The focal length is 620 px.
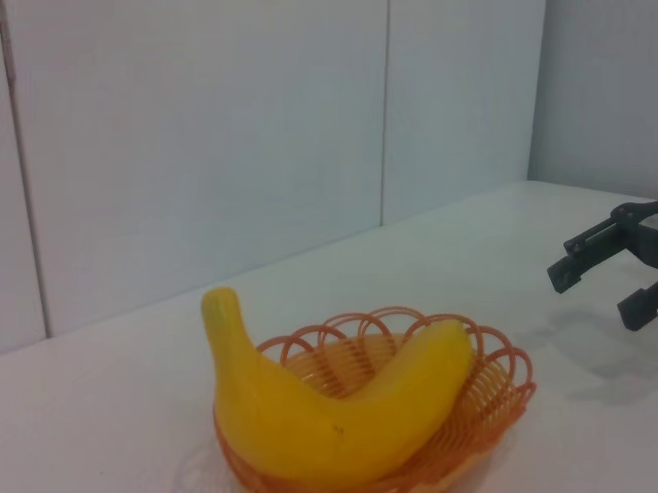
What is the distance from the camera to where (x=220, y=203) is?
53.6cm

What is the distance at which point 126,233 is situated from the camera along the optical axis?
18.73 inches

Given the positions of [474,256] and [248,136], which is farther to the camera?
[474,256]

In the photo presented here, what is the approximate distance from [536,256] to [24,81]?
476mm

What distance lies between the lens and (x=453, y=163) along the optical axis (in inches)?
31.93

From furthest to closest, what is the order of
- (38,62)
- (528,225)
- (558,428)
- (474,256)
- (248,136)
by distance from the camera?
(528,225) > (474,256) > (248,136) > (38,62) > (558,428)

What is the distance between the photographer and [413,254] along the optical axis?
634 mm

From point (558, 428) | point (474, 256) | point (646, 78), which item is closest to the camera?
point (558, 428)

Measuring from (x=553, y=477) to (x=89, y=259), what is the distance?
13.20 inches

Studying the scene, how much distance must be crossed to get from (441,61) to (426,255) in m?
0.25

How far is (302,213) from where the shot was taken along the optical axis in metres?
0.62

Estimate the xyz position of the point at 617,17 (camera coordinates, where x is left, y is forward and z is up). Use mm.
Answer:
(-399, 855, 314)

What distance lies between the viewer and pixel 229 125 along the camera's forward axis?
0.52 meters

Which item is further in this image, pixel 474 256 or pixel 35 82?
pixel 474 256

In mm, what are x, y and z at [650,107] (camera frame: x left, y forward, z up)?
(-440, 849, 191)

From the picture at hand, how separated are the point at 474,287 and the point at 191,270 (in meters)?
0.24

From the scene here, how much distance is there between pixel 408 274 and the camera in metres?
0.58

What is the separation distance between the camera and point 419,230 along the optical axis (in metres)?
0.71

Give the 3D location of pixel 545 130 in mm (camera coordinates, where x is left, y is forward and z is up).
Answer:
(-339, 960, 181)

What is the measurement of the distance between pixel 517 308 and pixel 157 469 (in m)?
0.31

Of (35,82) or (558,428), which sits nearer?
(558,428)

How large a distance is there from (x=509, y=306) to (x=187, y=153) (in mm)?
286

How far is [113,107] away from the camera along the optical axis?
0.44 m
